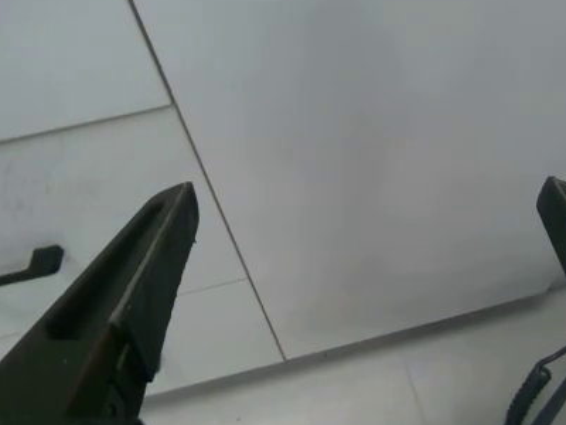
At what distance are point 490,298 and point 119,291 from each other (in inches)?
26.01

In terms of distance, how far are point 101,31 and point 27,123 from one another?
0.084 metres

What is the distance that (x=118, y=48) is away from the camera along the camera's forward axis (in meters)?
0.287

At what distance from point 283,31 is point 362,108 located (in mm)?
88

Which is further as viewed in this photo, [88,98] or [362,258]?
[362,258]

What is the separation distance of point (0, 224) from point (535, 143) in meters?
0.457

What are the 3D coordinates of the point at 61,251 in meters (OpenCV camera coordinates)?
(-0.181, 0.032, 0.410)

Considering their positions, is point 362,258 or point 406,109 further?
point 362,258

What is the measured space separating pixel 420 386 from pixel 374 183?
17.18 inches

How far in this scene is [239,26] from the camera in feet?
0.939

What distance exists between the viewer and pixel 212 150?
13.98 inches

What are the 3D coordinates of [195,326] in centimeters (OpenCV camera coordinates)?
(-9.7, 12.9, 54.4)

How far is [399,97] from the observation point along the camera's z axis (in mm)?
347

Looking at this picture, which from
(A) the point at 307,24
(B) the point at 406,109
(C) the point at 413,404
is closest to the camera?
(A) the point at 307,24

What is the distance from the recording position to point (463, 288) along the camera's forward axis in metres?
0.611

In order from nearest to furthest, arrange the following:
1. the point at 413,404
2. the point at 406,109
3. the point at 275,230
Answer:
the point at 406,109 < the point at 275,230 < the point at 413,404

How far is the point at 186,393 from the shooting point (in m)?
0.763

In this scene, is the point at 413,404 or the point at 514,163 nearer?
the point at 514,163

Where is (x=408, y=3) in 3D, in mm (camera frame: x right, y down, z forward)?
(80, -133, 293)

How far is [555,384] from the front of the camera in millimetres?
670

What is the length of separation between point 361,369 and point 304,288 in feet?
0.946

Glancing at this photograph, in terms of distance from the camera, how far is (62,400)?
0.072 meters

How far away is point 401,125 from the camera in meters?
0.370
